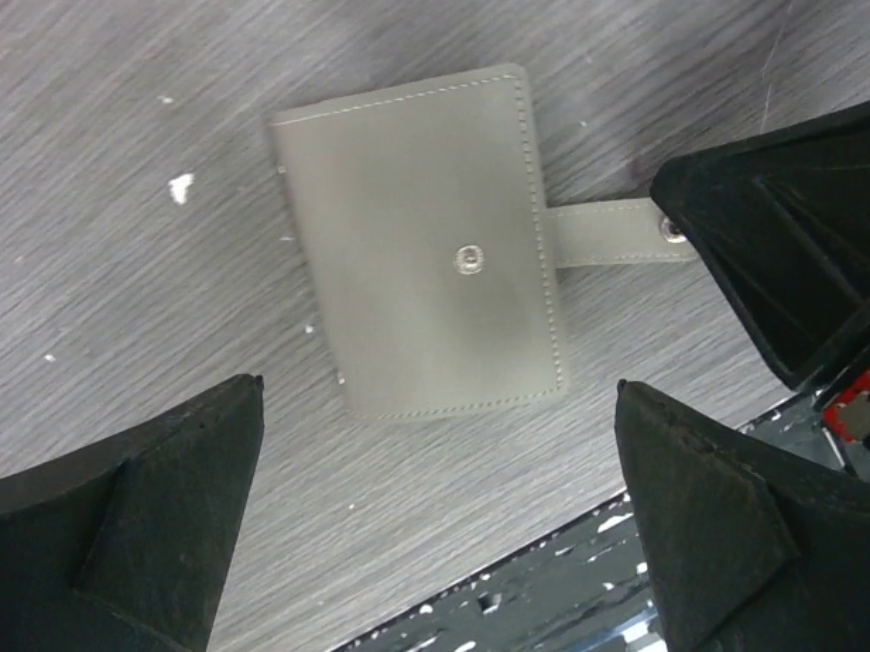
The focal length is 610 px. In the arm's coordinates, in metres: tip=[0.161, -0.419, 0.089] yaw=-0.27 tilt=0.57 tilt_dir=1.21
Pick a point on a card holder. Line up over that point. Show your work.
Card holder: at (430, 278)
Spot straight below the gripper: (431, 331)
Gap right in the picture ≈ -0.001 m
Gap up in the picture ≈ 0.017 m
Picture right, in the arm's axes = (cos(yaw), sin(yaw)) = (cos(-0.27), sin(-0.27)) = (0.964, -0.267)
Picture up, in the arm's axes = (-sin(yaw), cos(yaw)) = (0.267, 0.964)
Move = gap right * picture right + gap up * picture up = -0.001 * (0.964, -0.267) + 0.017 * (0.267, 0.964) = (0.004, 0.017) m
Target = tip + move = (0.161, -0.419) + (0.004, 0.017) = (0.165, -0.402) m
Distance to move = sqrt(0.004^2 + 0.017^2) = 0.017 m
Lined up before moving (within 0.02 m)? 0.017 < 0.02, so yes
